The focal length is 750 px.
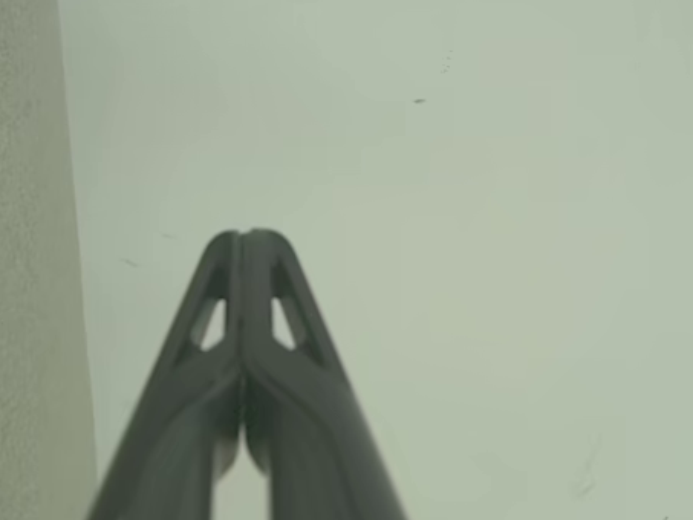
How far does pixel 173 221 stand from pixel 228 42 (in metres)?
0.174

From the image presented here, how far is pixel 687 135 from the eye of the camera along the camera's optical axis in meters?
0.616

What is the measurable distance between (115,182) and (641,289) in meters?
0.464

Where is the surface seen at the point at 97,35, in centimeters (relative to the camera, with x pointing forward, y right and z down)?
(53.9, -19.1, -17.1)

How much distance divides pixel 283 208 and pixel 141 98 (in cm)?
15.4

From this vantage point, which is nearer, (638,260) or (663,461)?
(638,260)

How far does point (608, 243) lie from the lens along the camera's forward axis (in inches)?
26.40

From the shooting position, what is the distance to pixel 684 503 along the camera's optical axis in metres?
0.858

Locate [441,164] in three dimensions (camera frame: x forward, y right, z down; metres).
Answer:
(0.625, 0.074, -0.079)

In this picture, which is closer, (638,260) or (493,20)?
(493,20)

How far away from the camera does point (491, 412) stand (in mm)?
773

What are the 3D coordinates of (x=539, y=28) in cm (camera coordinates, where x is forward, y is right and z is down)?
(56.4, 14.0, -17.2)

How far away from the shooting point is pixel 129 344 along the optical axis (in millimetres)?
726

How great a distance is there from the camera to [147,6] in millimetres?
529

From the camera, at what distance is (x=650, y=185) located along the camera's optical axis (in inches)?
25.21

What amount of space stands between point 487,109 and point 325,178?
140mm

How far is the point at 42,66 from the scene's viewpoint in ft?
1.000

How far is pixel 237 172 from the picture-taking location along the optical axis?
62.0 cm

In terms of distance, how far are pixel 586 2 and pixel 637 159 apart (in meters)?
0.140

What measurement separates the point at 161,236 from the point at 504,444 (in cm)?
40.2

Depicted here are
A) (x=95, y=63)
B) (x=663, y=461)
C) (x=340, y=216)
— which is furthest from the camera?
(x=663, y=461)

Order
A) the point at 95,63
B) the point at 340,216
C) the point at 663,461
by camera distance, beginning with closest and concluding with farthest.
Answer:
1. the point at 95,63
2. the point at 340,216
3. the point at 663,461
